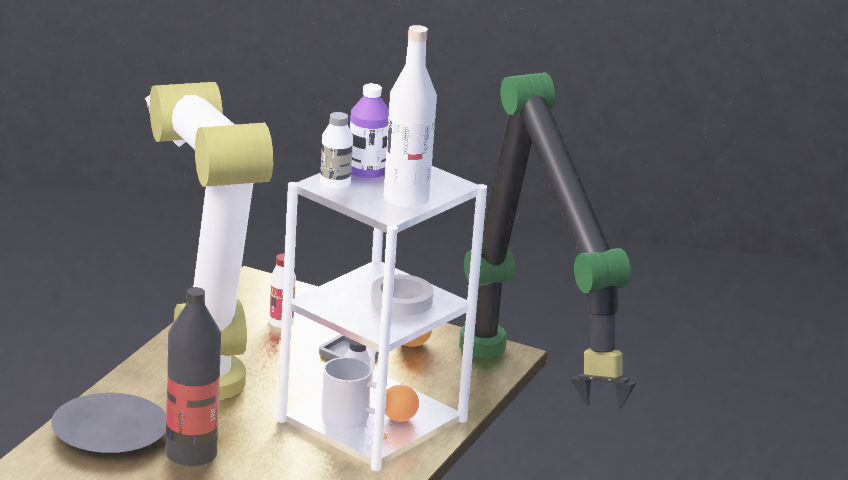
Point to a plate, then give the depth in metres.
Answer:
(109, 422), 4.213 metres

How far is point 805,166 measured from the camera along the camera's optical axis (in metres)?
6.969

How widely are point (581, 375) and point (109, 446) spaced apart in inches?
32.02

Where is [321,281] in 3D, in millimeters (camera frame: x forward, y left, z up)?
(6764, 285, -116)

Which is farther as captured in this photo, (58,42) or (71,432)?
(58,42)

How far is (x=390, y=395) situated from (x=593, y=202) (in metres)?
2.917

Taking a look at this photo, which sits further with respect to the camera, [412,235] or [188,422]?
[412,235]

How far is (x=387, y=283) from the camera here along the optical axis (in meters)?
3.978

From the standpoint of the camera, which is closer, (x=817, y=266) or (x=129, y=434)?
(x=129, y=434)

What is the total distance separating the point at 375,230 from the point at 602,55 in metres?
2.693

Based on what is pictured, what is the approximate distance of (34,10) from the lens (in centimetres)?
695.2

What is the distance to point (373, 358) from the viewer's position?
14.461 feet

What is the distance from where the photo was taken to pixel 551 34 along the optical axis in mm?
6855

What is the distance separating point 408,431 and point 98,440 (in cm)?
53.5

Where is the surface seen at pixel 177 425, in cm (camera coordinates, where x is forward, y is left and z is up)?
(408.3, 41.4, -31.2)

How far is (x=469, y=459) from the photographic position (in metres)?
5.970

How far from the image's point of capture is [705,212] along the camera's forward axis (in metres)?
7.058

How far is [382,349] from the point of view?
403.3 centimetres
